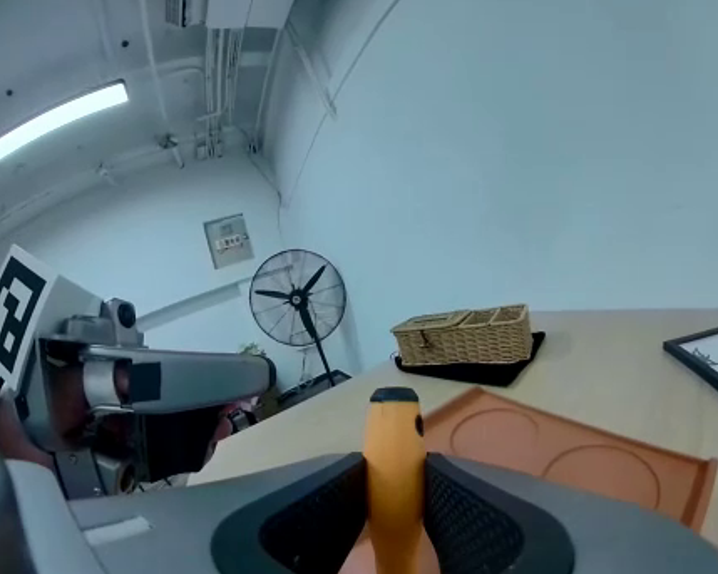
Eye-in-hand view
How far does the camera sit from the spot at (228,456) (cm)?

Around 43.2 cm

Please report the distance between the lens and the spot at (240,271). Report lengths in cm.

Around 287.2 cm

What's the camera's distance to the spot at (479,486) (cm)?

Around 5.9 cm

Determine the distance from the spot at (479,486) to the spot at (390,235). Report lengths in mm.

Around 1301 mm

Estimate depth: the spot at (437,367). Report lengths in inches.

Around 20.2 in

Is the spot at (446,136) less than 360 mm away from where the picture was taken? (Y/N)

N

